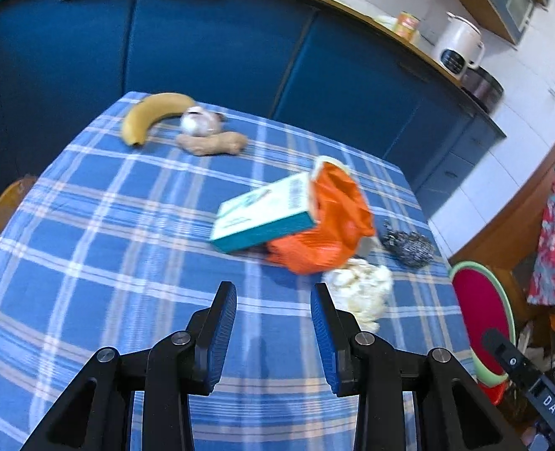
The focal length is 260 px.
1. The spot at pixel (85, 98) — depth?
41.3 cm
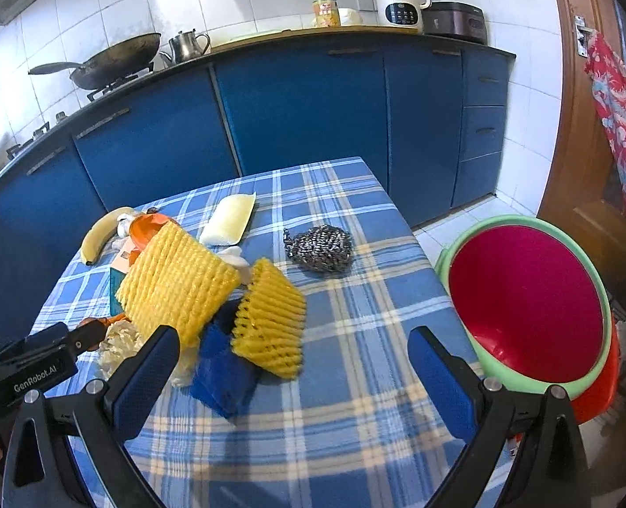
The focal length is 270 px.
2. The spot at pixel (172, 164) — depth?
57.1 cm
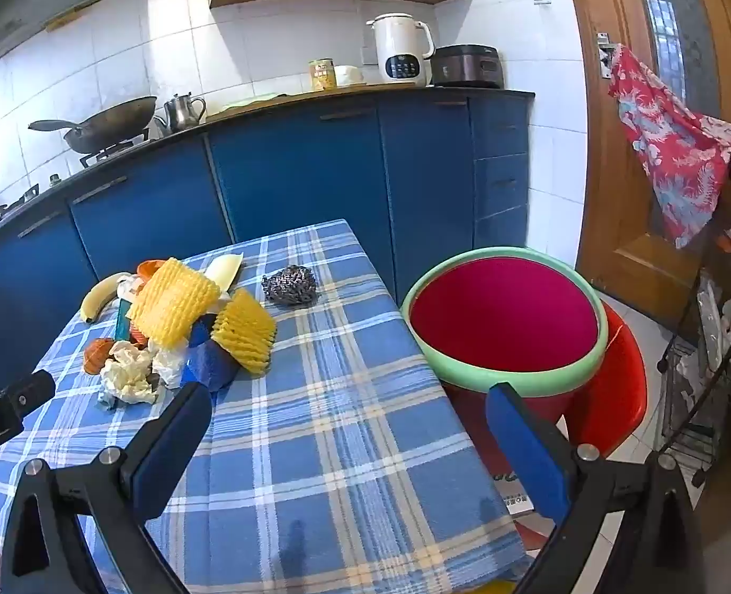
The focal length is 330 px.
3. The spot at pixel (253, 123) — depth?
66.1 cm
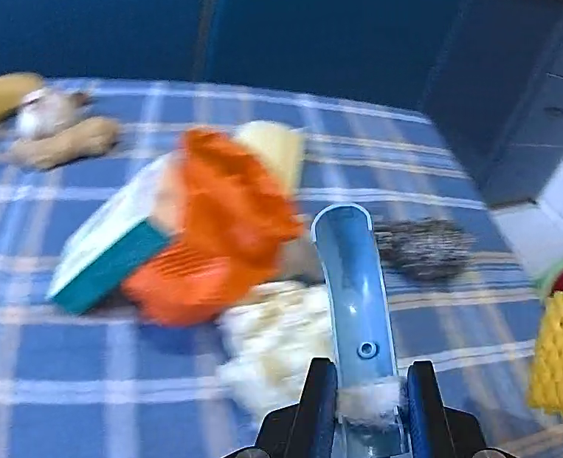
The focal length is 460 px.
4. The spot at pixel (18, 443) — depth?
17.4 cm
